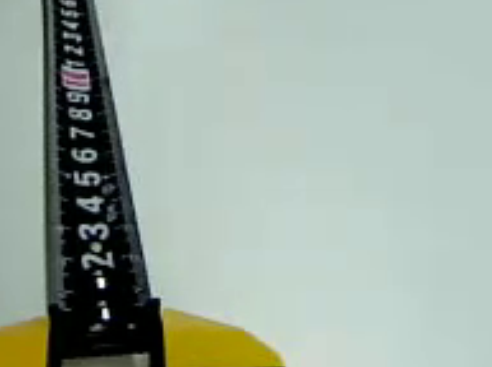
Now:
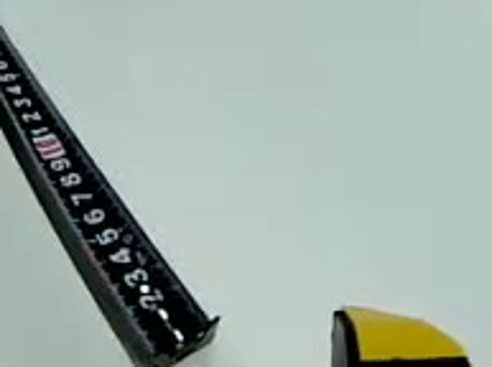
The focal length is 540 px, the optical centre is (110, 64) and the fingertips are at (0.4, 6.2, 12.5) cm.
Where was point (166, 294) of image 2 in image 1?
[119, 261]
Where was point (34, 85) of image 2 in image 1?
[93, 25]
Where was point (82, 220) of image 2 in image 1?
[69, 155]
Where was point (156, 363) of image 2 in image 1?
[69, 330]
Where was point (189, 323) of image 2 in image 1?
[125, 300]
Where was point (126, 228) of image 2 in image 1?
[112, 177]
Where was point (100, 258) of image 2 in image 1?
[65, 197]
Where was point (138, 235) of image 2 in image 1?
[121, 189]
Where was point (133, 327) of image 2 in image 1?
[59, 282]
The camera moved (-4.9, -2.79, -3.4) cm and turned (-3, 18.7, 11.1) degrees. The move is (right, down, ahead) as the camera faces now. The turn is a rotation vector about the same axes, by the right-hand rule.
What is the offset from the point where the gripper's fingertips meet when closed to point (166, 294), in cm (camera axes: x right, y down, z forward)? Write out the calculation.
In image 1: (119, 261)
Lens distortion: large, but it mostly cancels out here
Corrected for the turn = (119, 261) rotated by (3, -18.7, -11.1) degrees = (-23, 248)
Parallax in x = -23 - 166 = -189 px
Pixels from centre = -23 - 110 = -133 px
Depth = (focal length · move right - pixels from centre · move ahead) / parallax = (540 · (-4.9) - (-133) · (-3.4)) / (-189) = (-2646 - 452.2) / (-189) = -3098.2 / (-189) = 16.4 cm
Right of the camera ≈ 1.8 cm
Down from the camera ≈ 7.5 cm
From the fingertips = (right, down, depth) - fingertips = (1.8, 7.5, 16.4) - (0.4, 6.2, 12.5) = (1.4, 1.3, 3.9) cm
If I closed now, would that point be between the fingertips? no
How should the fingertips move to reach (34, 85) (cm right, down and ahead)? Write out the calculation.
In image 1: (93, 25)
Lens distortion: small
Corrected for the turn = (93, 25) rotated by (3, -18.7, -11.1) degrees = (-102, 15)
Parallax in x = -102 - 34 = -136 px
Pixels from centre = -102 - 110 = -212 px
Depth = (focal length · move right - pixels from centre · move ahead) / parallax = (540 · (-4.9) - (-212) · (-3.4)) / (-136) = (-2646 - 720.8) / (-136) = -3366.8 / (-136) = 24.8 cm
Right of the camera = (x - centre x) · depth / focal length = (34 - 110) · 24.8 / 540 = -3.5 cm
Down from the camera = (y - centre y) · depth / focal length = (85 - 64) · 24.8 / 540 = 1.0 cm
From the fingertips = (right, down, depth) - fingertips = (-3.5, 1.0, 24.8) - (0.4, 6.2, 12.5) = (-3.9, -5.2, 12.3) cm
If I closed now, would that point be between the fingertips? no
